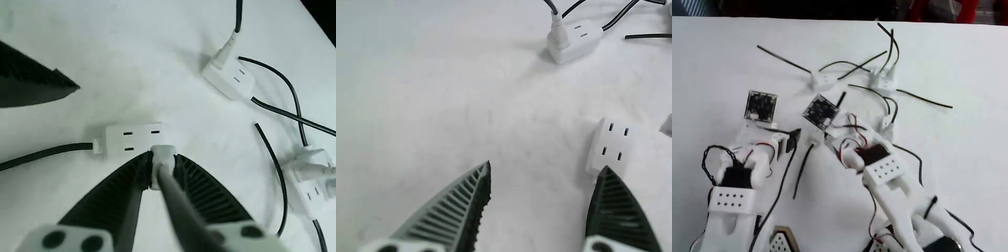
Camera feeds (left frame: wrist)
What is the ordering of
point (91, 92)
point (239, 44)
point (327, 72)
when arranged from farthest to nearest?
point (327, 72) → point (239, 44) → point (91, 92)

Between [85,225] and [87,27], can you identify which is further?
[87,27]

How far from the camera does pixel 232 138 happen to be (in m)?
0.24

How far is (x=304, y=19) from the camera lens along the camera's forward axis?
1.072ft

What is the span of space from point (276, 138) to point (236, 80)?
0.08 meters

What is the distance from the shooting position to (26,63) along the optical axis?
94mm

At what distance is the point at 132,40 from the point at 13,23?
3.78 inches

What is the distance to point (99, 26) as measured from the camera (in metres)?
0.21

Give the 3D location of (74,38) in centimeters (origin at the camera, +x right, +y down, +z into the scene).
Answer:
(-8.4, -7.5, 20.2)

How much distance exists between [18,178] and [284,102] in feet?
0.88

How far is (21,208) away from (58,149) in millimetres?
45

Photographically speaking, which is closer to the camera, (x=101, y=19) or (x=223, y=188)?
(x=223, y=188)

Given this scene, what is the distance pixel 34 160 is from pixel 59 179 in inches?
0.87

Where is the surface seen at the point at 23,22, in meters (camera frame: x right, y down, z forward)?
(-0.121, -0.084, 0.190)

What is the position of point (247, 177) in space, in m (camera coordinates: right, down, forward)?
(0.073, 0.051, 0.231)

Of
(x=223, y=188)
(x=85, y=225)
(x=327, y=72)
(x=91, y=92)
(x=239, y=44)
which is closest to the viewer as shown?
(x=85, y=225)

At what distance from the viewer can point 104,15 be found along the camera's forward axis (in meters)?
0.22

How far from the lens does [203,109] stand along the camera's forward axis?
23.1cm

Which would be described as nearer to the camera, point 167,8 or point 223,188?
point 223,188

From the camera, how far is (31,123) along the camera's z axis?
0.573 ft

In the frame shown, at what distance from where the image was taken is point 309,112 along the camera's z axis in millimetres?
285

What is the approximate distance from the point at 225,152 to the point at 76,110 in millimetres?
139

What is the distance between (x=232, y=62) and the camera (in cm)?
23.1
